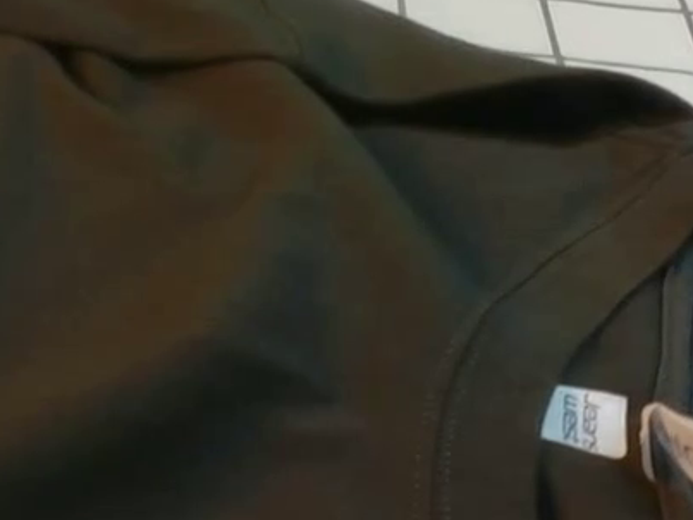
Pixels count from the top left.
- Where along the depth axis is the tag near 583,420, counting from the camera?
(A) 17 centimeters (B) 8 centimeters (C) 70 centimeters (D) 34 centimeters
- (D)
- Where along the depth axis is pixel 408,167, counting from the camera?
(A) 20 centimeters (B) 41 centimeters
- (B)
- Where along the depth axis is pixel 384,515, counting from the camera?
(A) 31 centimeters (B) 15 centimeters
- (A)
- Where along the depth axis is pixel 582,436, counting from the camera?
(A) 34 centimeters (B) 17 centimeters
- (A)
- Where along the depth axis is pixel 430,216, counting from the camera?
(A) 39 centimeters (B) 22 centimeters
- (A)
